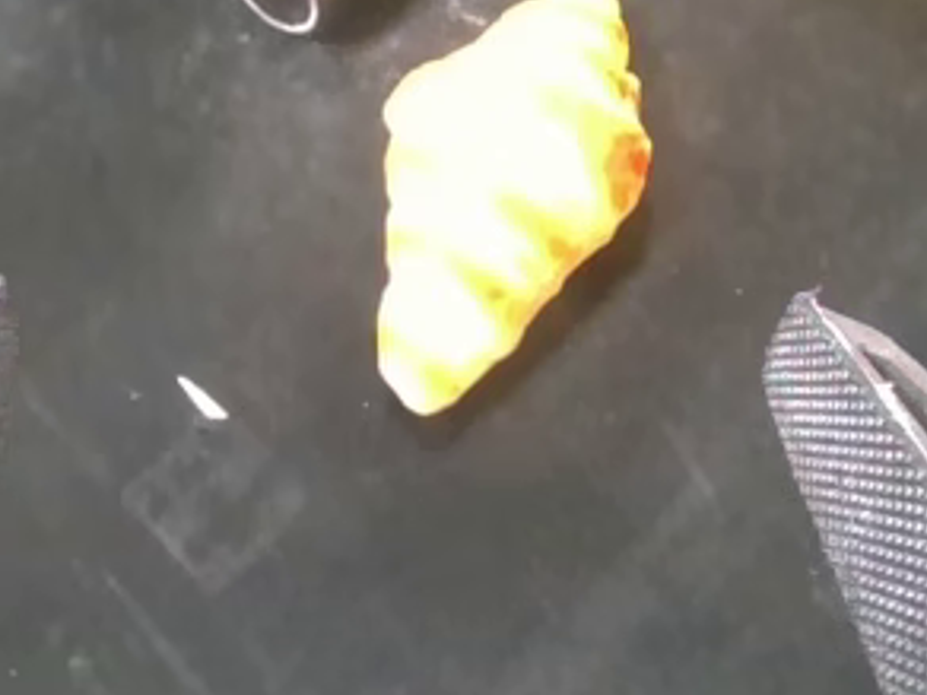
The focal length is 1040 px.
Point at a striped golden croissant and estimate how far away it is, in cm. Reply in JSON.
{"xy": [519, 153], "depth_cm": 30.6}
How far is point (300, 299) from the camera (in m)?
0.356
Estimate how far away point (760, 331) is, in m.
0.316
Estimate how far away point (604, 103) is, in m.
0.312
